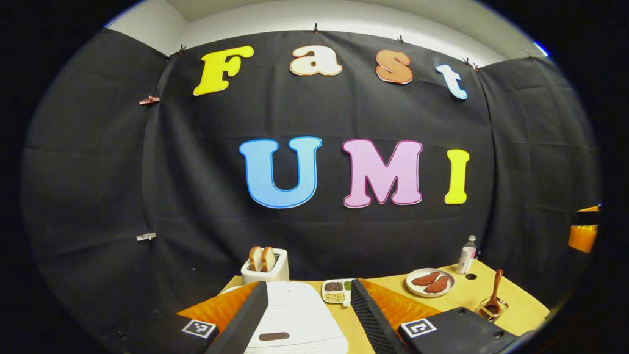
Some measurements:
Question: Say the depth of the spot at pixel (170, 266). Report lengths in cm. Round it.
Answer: Measured from the camera, the spot at pixel (170, 266) is 64 centimetres away.

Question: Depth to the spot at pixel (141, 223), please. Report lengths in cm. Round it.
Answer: The spot at pixel (141, 223) is at a depth of 58 centimetres.

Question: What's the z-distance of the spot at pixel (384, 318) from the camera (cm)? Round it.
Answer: From the viewpoint of this photo, the spot at pixel (384, 318) is 7 centimetres away.

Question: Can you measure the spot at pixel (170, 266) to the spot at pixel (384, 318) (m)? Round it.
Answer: distance from the spot at pixel (170, 266) to the spot at pixel (384, 318) is roughly 1.00 metres

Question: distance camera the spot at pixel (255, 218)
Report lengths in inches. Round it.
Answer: The spot at pixel (255, 218) appears at a camera distance of 29 inches.

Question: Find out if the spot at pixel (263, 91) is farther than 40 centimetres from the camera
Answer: yes

